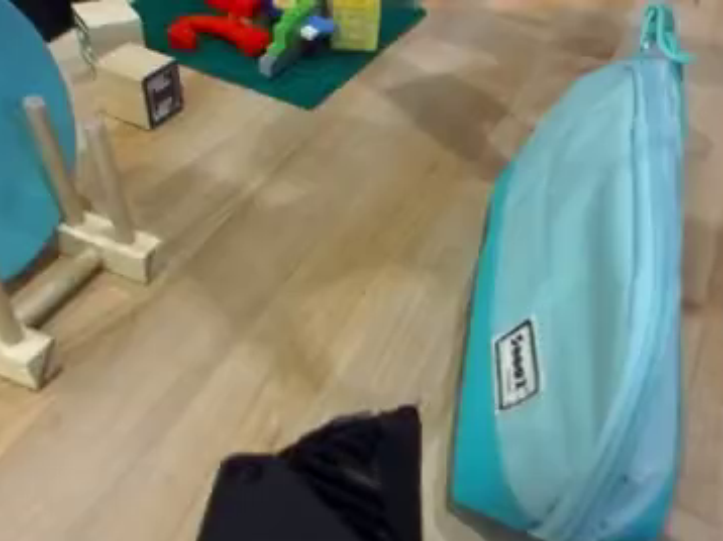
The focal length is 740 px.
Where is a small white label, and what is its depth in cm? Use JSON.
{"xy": [518, 380], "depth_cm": 23.7}
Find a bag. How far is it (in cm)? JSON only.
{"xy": [566, 443], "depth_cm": 21.6}
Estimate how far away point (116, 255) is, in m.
0.313
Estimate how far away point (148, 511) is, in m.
0.250
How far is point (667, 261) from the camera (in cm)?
20.4
